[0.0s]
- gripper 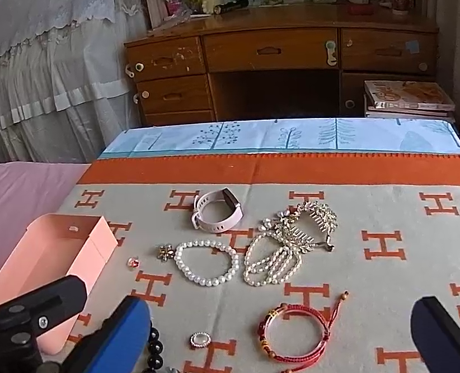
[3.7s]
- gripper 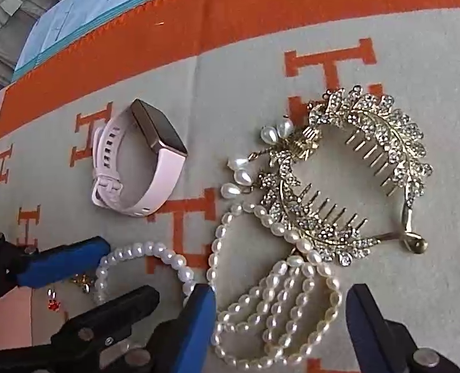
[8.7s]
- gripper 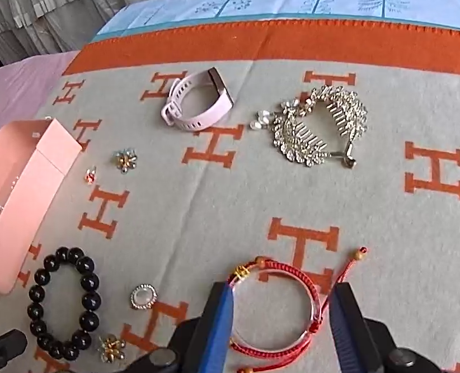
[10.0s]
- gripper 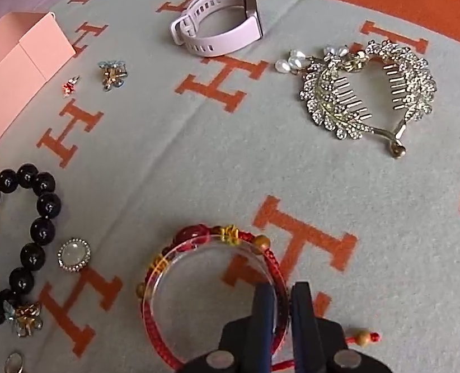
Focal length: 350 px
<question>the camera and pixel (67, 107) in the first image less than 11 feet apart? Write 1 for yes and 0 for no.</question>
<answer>1</answer>
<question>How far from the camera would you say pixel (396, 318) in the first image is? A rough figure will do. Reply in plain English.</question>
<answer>1 foot, roughly.</answer>
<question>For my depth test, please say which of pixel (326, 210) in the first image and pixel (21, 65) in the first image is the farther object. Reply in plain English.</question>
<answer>Pixel (21, 65) in the first image.</answer>
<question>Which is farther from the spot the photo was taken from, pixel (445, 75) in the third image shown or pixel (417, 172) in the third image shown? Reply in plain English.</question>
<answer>I'd go with pixel (445, 75) in the third image shown.</answer>
